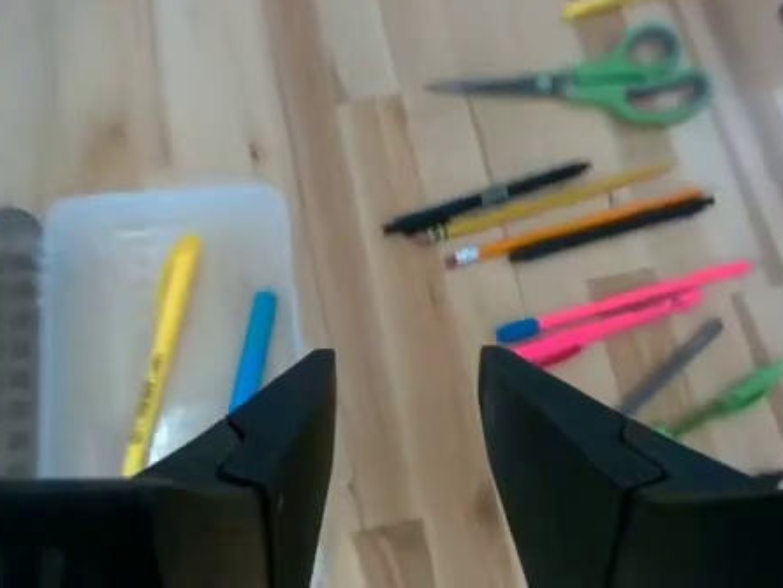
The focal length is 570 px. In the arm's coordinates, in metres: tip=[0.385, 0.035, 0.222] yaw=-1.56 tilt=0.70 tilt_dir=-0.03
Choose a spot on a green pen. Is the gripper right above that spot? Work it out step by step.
Green pen: at (745, 395)
Spot straight below the gripper: (366, 450)
Error right in the picture: about 0.226 m
Error up in the picture: about 0.031 m
Picture right, in the arm's axes = (cos(yaw), sin(yaw)) = (cos(-1.56), sin(-1.56)) = (0.011, -1.000)
Picture up, in the arm's axes = (-sin(yaw), cos(yaw)) = (1.000, 0.011)
Move = error right * picture right + error up * picture up = 0.226 * (0.011, -1.000) + 0.031 * (1.000, 0.011) = (0.033, -0.226) m
Goal = tip + move = (0.385, 0.035) + (0.033, -0.226) = (0.418, -0.191) m
Distance to move = sqrt(0.033^2 + (-0.226)^2) = 0.228 m
Lined up (within 0.02 m)? 0.228 >= 0.02, so no
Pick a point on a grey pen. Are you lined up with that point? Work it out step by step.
Grey pen: at (669, 368)
Spot straight below the gripper: (366, 450)
Error right in the picture: about 0.184 m
Error up in the picture: about 0.047 m
Picture right, in the arm's axes = (cos(yaw), sin(yaw)) = (cos(-1.56), sin(-1.56)) = (0.011, -1.000)
Picture up, in the arm's axes = (-sin(yaw), cos(yaw)) = (1.000, 0.011)
Move = error right * picture right + error up * picture up = 0.184 * (0.011, -1.000) + 0.047 * (1.000, 0.011) = (0.049, -0.183) m
Goal = tip + move = (0.385, 0.035) + (0.049, -0.183) = (0.434, -0.148) m
Distance to move = sqrt(0.049^2 + (-0.183)^2) = 0.189 m
Lined up (within 0.02 m)? 0.189 >= 0.02, so no
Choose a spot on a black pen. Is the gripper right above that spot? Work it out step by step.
Black pen: at (416, 220)
Spot straight below the gripper: (366, 450)
Error right in the picture: about 0.030 m
Error up in the picture: about 0.136 m
Picture right, in the arm's axes = (cos(yaw), sin(yaw)) = (cos(-1.56), sin(-1.56)) = (0.011, -1.000)
Picture up, in the arm's axes = (-sin(yaw), cos(yaw)) = (1.000, 0.011)
Move = error right * picture right + error up * picture up = 0.030 * (0.011, -1.000) + 0.136 * (1.000, 0.011) = (0.136, -0.029) m
Goal = tip + move = (0.385, 0.035) + (0.136, -0.029) = (0.521, 0.006) m
Distance to move = sqrt(0.136^2 + (-0.029)^2) = 0.139 m
Lined up (within 0.02 m)? 0.139 >= 0.02, so no
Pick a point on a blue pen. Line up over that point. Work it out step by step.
Blue pen: at (263, 314)
Spot straight below the gripper: (366, 450)
Error right in the picture: about -0.060 m
Error up in the picture: about 0.073 m
Picture right, in the arm's axes = (cos(yaw), sin(yaw)) = (cos(-1.56), sin(-1.56)) = (0.011, -1.000)
Picture up, in the arm's axes = (-sin(yaw), cos(yaw)) = (1.000, 0.011)
Move = error right * picture right + error up * picture up = -0.060 * (0.011, -1.000) + 0.073 * (1.000, 0.011) = (0.072, 0.061) m
Goal = tip + move = (0.385, 0.035) + (0.072, 0.061) = (0.457, 0.096) m
Distance to move = sqrt(0.072^2 + 0.061^2) = 0.094 m
Already lined up (within 0.02 m)? 0.094 >= 0.02, so no
